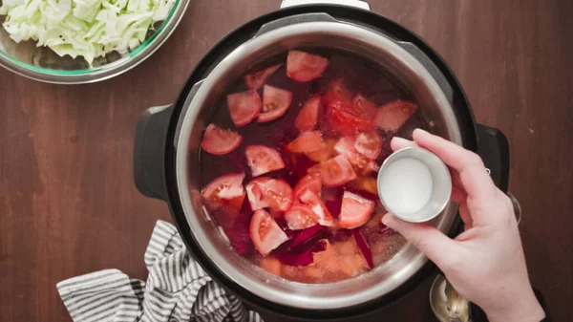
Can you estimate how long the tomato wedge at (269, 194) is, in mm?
Approx. 42 mm
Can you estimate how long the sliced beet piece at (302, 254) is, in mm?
Approx. 42 mm
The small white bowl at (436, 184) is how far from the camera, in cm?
Approx. 63.0 cm
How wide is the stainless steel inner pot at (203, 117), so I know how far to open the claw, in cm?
Approx. 24.0 cm
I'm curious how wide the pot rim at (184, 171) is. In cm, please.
Approx. 23.4 cm
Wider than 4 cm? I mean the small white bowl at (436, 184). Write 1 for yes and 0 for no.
1
